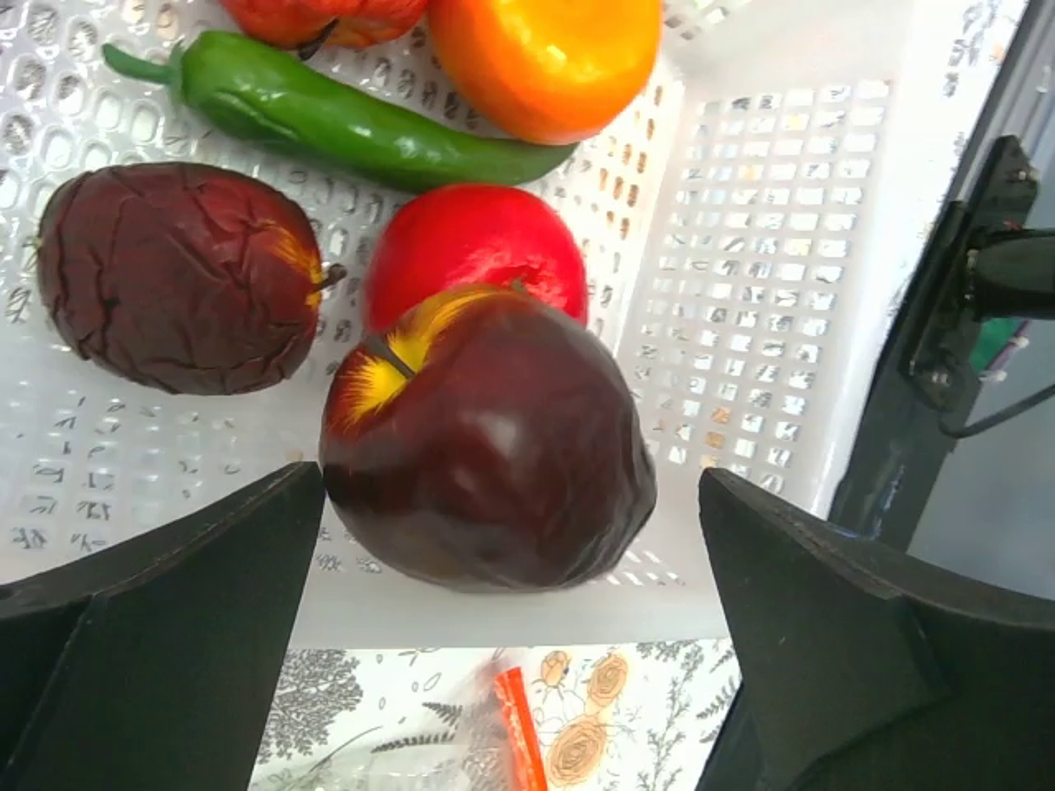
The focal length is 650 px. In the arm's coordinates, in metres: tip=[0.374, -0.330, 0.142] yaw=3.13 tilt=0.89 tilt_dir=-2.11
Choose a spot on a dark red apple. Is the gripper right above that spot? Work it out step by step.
Dark red apple: pixel (487, 435)
Spot straight below the gripper: (508, 479)
Offset right in the image ≈ -0.016 m
Offset up in the image ≈ 0.015 m
Image right, in the arm's axes = (cos(yaw), sin(yaw)) = (cos(3.13), sin(3.13)) = (-1.000, 0.012)
Image up, in the arm's axes = (-sin(yaw), cos(yaw)) = (-0.012, -1.000)
Move = offset right × image right + offset up × image up = -0.016 × (-1.000, 0.012) + 0.015 × (-0.012, -1.000) = (0.016, -0.015) m
New position = tip + move = (0.374, -0.330) + (0.016, -0.015) = (0.390, -0.345) m
Length of the move = √(0.016² + (-0.015)²) = 0.022 m
Lined up (within 0.02 m)? 0.022 ≥ 0.02, so no
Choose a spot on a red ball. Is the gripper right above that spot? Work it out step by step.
Red ball: pixel (473, 248)
Spot straight below the gripper: (508, 479)
Offset right in the image ≈ 0.017 m, ignoring height (the point only appears left of the landing spot because of the viewpoint)
Offset up in the image ≈ 0.057 m
Image right, in the arm's axes = (cos(yaw), sin(yaw)) = (cos(3.13), sin(3.13)) = (-1.000, 0.012)
Image up, in the arm's axes = (-sin(yaw), cos(yaw)) = (-0.012, -1.000)
Move = offset right × image right + offset up × image up = 0.017 × (-1.000, 0.012) + 0.057 × (-0.012, -1.000) = (-0.018, -0.057) m
New position = tip + move = (0.374, -0.330) + (-0.018, -0.057) = (0.356, -0.387) m
Length of the move = √((-0.018)² + (-0.057)²) = 0.060 m
Lined up (within 0.02 m)? 0.060 ≥ 0.02, so no
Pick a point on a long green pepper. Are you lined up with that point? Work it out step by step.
Long green pepper: pixel (332, 116)
Spot straight below the gripper: (508, 479)
Offset right in the image ≈ -0.015 m
Offset up in the image ≈ 0.097 m
Image right, in the arm's axes = (cos(yaw), sin(yaw)) = (cos(3.13), sin(3.13)) = (-1.000, 0.012)
Image up, in the arm's axes = (-sin(yaw), cos(yaw)) = (-0.012, -1.000)
Move = offset right × image right + offset up × image up = -0.015 × (-1.000, 0.012) + 0.097 × (-0.012, -1.000) = (0.014, -0.097) m
New position = tip + move = (0.374, -0.330) + (0.014, -0.097) = (0.388, -0.427) m
Length of the move = √(0.014² + (-0.097)²) = 0.098 m
Lined up (within 0.02 m)? 0.098 ≥ 0.02, so no
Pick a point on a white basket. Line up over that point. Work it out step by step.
White basket: pixel (775, 216)
Spot straight below the gripper: (508, 479)
Offset right in the image ≈ 0.158 m
Offset up in the image ≈ 0.078 m
Image right, in the arm's axes = (cos(yaw), sin(yaw)) = (cos(3.13), sin(3.13)) = (-1.000, 0.012)
Image up, in the arm's axes = (-sin(yaw), cos(yaw)) = (-0.012, -1.000)
Move = offset right × image right + offset up × image up = 0.158 × (-1.000, 0.012) + 0.078 × (-0.012, -1.000) = (-0.159, -0.076) m
New position = tip + move = (0.374, -0.330) + (-0.159, -0.076) = (0.215, -0.406) m
Length of the move = √((-0.159)² + (-0.076)²) = 0.176 m
Lined up before the move (within 0.02 m)? 0.176 ≥ 0.02, so no
